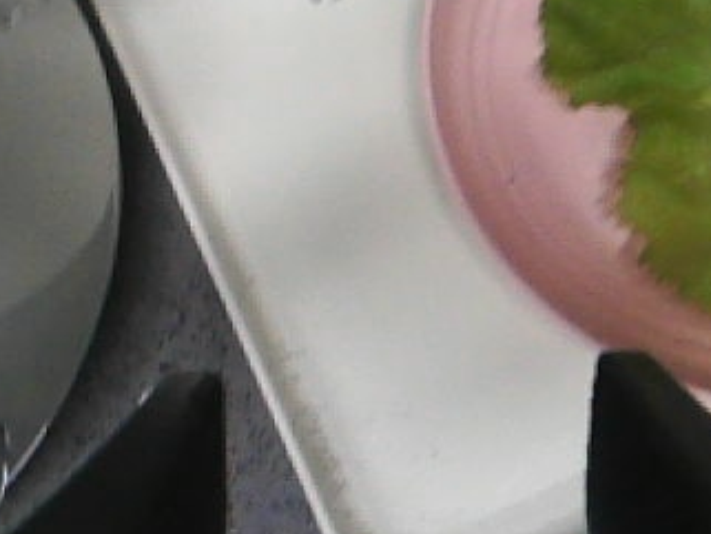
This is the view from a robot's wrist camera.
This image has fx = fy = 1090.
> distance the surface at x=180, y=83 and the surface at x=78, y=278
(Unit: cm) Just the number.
8.0
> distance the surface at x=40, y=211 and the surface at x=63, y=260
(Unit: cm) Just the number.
1.8
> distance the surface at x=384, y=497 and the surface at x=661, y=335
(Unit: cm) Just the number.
9.0
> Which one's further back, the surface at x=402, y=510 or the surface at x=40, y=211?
surface at x=402, y=510
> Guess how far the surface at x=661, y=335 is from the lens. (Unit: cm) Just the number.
30.8
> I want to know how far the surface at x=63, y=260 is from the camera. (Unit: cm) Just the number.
27.4
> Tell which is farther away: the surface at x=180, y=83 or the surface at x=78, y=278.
surface at x=180, y=83
